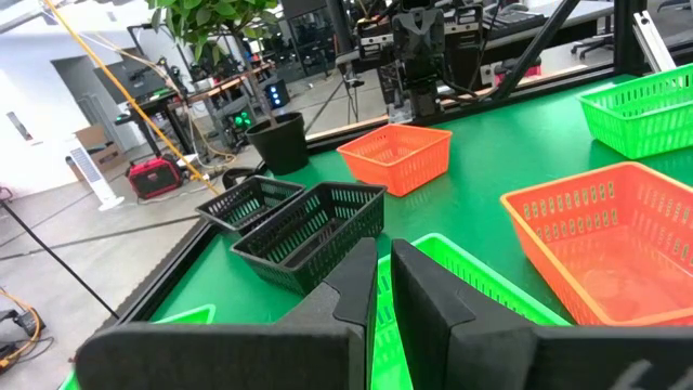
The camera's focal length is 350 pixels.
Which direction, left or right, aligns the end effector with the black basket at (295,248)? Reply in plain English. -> left
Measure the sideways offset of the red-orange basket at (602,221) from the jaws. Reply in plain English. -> Should be 21.9 centimetres right.
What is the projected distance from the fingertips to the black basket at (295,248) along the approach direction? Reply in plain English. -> Around 30.4 centimetres forward.
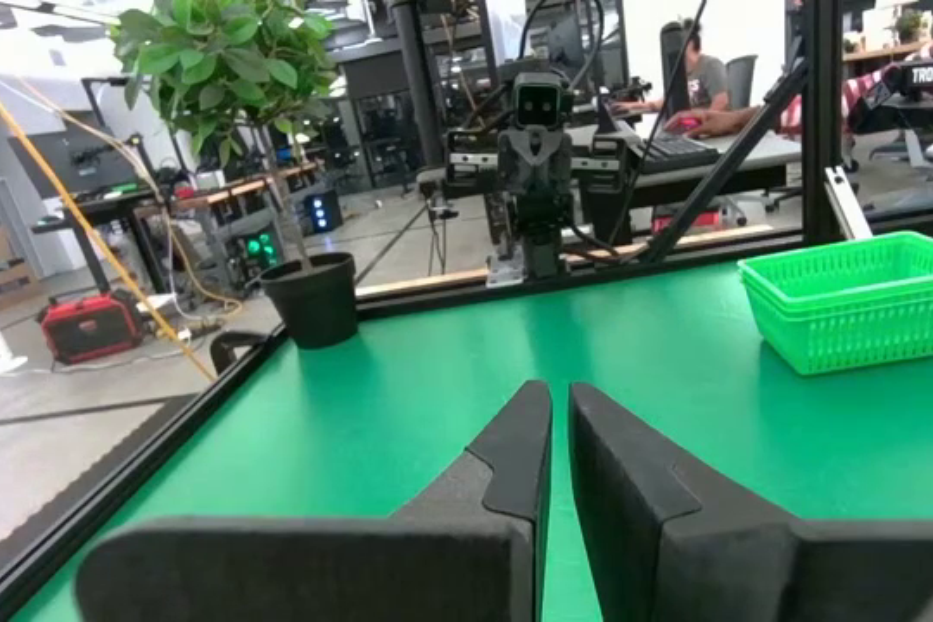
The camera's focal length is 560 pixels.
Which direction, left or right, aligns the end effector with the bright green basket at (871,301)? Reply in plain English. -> right
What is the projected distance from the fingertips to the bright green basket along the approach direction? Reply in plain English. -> Around 29.9 centimetres forward.
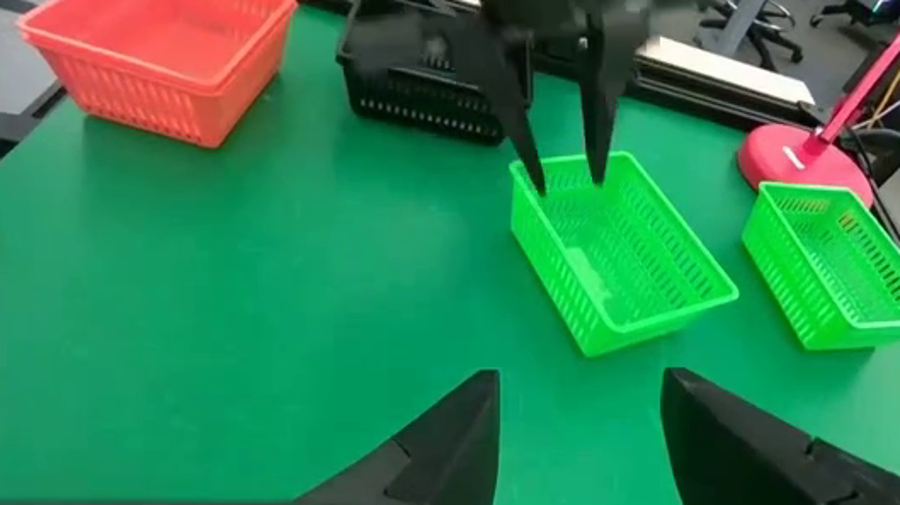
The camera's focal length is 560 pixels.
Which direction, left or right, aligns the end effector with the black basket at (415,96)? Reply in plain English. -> left
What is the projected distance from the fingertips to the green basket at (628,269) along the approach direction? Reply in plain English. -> Around 30.7 centimetres forward.
